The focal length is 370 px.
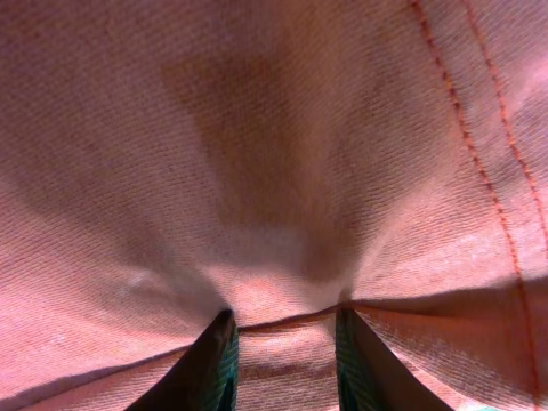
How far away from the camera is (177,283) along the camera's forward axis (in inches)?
3.39

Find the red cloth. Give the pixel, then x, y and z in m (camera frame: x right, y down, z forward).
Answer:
(264, 136), at (-0.002, -0.013, 0.069)

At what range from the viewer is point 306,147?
0.232ft

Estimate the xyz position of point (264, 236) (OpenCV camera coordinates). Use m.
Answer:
(-0.002, 0.007, 0.080)

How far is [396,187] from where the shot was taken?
0.074 metres

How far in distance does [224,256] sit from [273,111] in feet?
0.111

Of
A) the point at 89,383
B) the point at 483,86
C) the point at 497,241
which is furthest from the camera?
the point at 89,383

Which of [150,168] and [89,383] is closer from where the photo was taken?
[150,168]

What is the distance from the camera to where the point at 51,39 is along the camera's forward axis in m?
0.057

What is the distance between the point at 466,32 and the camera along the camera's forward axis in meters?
0.060

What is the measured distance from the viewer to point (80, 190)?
0.072 m

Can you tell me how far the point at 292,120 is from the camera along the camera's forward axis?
0.222 feet

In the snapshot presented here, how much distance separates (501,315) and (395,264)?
0.038 metres

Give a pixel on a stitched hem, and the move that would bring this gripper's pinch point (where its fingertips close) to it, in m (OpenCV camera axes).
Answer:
(493, 136), offset (0.040, -0.048, -0.025)

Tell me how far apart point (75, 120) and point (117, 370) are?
0.240 feet

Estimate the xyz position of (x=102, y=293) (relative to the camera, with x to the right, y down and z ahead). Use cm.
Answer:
(-3.9, 2.0, 8.5)

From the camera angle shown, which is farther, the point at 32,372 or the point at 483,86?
the point at 32,372

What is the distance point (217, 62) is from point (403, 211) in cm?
4.8

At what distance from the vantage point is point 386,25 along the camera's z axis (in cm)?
6.0
